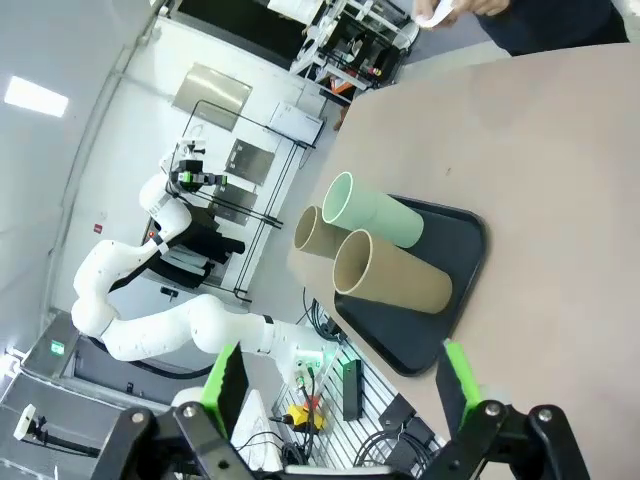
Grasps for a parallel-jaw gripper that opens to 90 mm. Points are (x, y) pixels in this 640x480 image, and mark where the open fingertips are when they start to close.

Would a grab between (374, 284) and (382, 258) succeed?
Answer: No

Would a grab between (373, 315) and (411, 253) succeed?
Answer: No

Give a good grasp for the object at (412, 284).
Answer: [[363, 304], [396, 242]]

